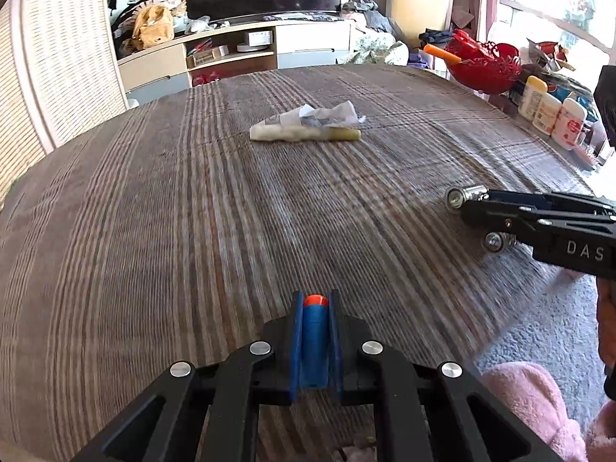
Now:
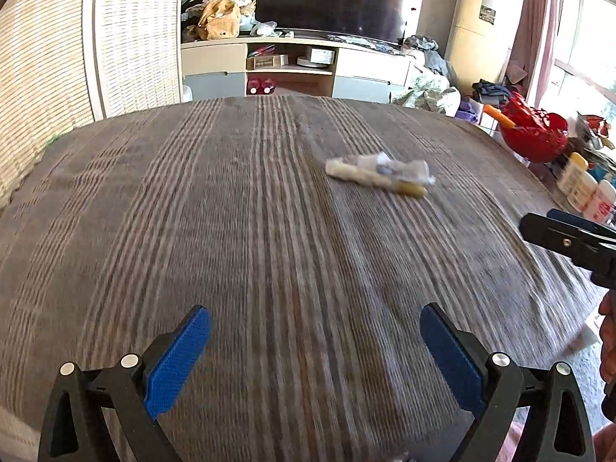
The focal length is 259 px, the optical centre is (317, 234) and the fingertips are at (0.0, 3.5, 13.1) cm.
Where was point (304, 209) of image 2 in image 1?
[227, 179]
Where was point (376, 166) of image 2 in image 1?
[301, 119]
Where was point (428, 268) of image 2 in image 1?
[367, 208]
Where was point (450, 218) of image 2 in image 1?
[392, 155]
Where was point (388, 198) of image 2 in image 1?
[319, 148]
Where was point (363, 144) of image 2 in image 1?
[292, 105]
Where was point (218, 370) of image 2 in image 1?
[151, 356]
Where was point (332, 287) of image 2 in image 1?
[256, 250]
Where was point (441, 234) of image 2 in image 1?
[382, 172]
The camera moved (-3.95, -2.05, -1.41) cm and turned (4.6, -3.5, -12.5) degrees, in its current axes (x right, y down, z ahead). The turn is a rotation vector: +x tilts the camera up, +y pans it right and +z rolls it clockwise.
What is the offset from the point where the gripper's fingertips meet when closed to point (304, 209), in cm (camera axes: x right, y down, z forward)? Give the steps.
Match in image 1: (227, 179)
Lens distortion: too large to triangulate
Depth ≈ 21.6 cm
Right of the camera = (x − centre x) × depth ÷ focal length = (304 − 317) × 21.6 ÷ 259 = -1.1 cm
Down from the camera = (y − centre y) × depth ÷ focal length = (209 − 234) × 21.6 ÷ 259 = -2.1 cm
Offset = (right, down, depth) − fingertips = (-1.1, -2.1, 21.6) − (0.0, 3.5, 13.1) = (-1.1, -5.6, 8.5) cm
Between the fingers? no
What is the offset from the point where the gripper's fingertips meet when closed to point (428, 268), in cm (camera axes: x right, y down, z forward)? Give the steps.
Match in image 1: (367, 208)
Lens distortion: too large to triangulate
Depth ≈ 18.6 cm
Right of the camera ≈ 8.6 cm
Down from the camera ≈ 2.6 cm
Offset = (right, down, depth) − fingertips = (8.6, 2.6, 18.6) − (0.0, 3.5, 13.1) = (8.6, -0.9, 5.5) cm
Between the fingers? no
